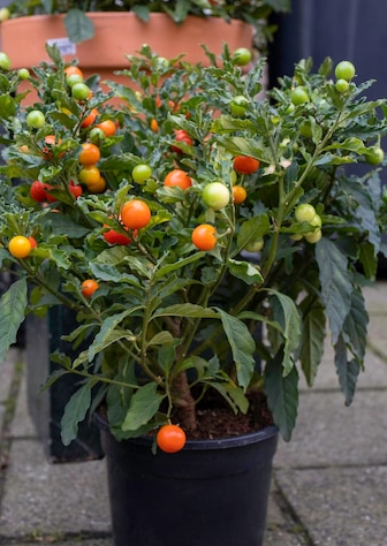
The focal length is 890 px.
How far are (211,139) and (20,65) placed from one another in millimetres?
899

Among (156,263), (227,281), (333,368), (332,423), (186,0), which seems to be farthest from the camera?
(333,368)

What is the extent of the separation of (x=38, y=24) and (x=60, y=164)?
0.80m

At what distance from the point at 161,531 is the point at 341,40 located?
1.64 metres

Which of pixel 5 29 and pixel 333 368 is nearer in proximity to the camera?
pixel 5 29

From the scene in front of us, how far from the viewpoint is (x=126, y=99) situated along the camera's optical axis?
1.57 meters

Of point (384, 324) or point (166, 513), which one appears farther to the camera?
point (384, 324)

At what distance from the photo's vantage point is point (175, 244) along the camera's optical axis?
1.34 metres

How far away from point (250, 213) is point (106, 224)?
29 centimetres

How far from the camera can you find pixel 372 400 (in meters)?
2.63

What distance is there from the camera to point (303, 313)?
166 centimetres

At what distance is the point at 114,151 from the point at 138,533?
26.7 inches

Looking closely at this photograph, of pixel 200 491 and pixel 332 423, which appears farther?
pixel 332 423

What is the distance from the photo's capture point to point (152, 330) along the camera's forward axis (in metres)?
1.52

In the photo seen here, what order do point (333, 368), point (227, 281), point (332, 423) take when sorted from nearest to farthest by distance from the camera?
point (227, 281)
point (332, 423)
point (333, 368)

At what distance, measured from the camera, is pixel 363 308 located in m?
1.55

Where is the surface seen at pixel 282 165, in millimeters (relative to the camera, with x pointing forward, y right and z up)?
(1359, 136, 163)

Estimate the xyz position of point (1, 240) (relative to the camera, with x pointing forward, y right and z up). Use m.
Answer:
(1.31, -0.28, 0.05)

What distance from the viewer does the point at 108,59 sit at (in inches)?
79.9

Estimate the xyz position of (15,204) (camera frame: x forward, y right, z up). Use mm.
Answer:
(1391, -278, 107)

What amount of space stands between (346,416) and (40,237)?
1.40 metres

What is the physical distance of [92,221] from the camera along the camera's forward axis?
57.3 inches

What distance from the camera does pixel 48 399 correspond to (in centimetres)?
210
